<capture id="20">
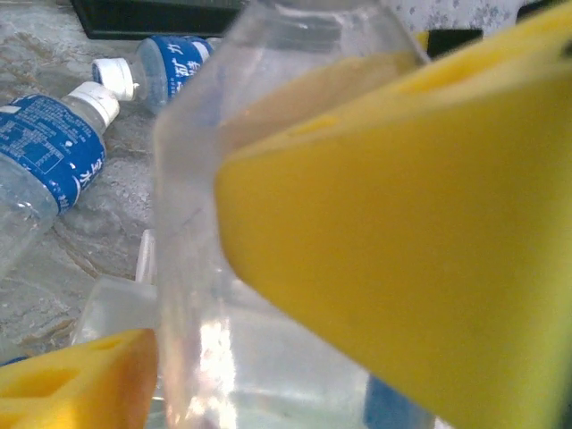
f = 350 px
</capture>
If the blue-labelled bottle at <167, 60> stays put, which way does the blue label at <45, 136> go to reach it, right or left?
right
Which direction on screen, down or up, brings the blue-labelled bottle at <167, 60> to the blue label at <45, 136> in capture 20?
down
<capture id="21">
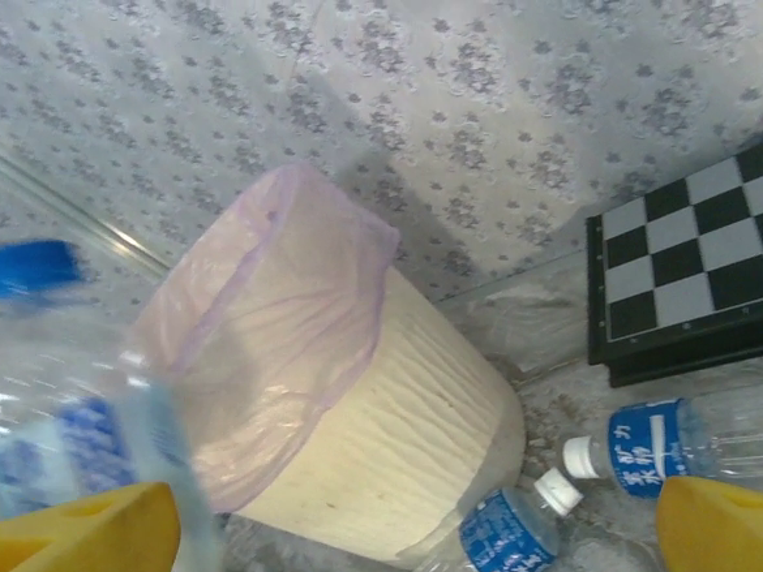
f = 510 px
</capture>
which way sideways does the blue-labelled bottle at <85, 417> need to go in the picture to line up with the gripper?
right
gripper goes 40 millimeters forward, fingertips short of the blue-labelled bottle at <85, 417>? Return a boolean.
true
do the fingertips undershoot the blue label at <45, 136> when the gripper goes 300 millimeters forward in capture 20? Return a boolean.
false
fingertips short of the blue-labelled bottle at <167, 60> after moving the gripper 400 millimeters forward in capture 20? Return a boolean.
false
